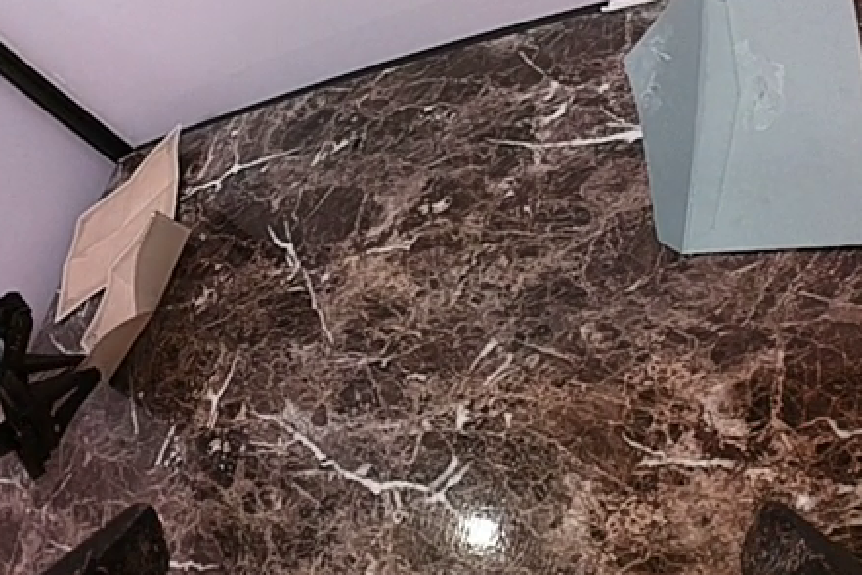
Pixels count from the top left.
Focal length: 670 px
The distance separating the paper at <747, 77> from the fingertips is 38 centimeters.
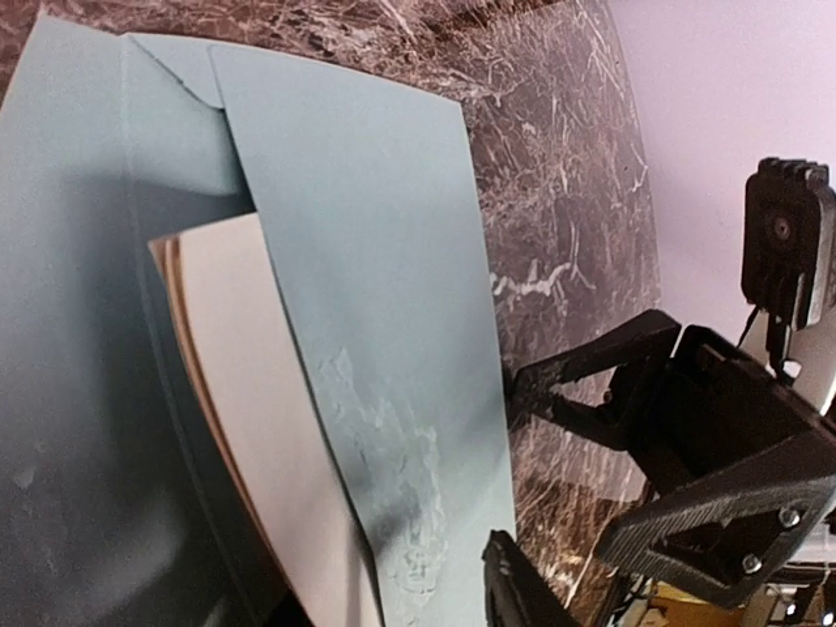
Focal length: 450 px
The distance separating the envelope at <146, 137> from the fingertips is 10 centimeters.
